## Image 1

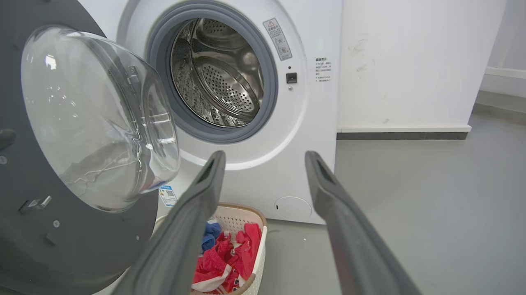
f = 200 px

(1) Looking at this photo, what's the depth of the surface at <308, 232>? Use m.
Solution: Roughly 0.653 meters.
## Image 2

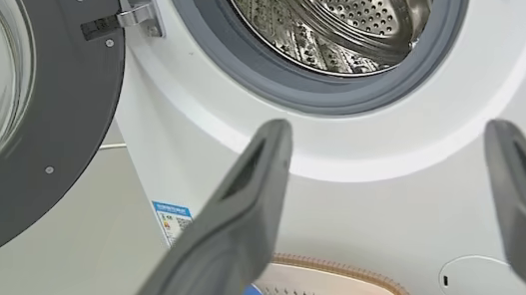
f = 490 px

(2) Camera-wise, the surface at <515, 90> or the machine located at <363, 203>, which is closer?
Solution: The surface at <515, 90>.
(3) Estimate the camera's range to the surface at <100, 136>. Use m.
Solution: Roughly 0.625 meters.
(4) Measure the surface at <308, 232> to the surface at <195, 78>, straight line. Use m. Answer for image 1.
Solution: Roughly 0.743 meters.
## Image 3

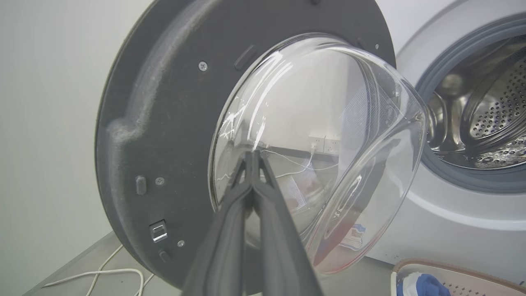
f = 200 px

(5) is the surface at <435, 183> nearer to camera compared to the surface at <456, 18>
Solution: No.
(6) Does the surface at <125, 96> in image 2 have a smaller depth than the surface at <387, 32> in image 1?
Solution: Yes.
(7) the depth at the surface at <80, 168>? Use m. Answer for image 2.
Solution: Roughly 0.628 meters.
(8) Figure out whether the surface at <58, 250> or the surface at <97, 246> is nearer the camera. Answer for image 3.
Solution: The surface at <58, 250>.
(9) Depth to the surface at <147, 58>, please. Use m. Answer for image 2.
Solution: Roughly 0.652 meters.
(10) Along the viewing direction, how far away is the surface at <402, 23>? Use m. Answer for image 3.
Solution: Roughly 0.357 meters.
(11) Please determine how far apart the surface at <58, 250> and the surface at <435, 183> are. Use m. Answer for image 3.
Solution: Roughly 1.167 meters.
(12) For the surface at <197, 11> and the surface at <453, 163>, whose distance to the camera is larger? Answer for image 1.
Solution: The surface at <453, 163>.
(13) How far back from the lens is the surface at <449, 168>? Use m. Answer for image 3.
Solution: Roughly 0.428 meters.
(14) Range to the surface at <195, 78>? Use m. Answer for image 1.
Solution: Roughly 0.864 meters.
